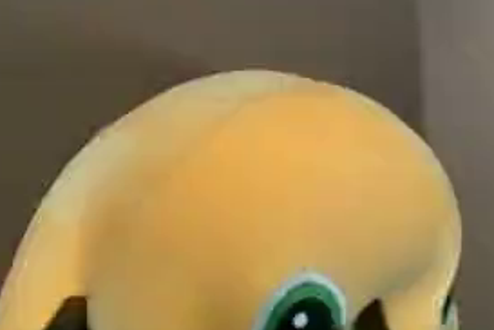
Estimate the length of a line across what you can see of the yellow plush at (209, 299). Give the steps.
Real size ~ 9.4 cm
Edges: (0, 299), (444, 299)
Size in the image = 444 - 0 = 444 px
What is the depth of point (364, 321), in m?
0.134
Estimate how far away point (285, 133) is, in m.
0.135
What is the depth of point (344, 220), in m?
0.131
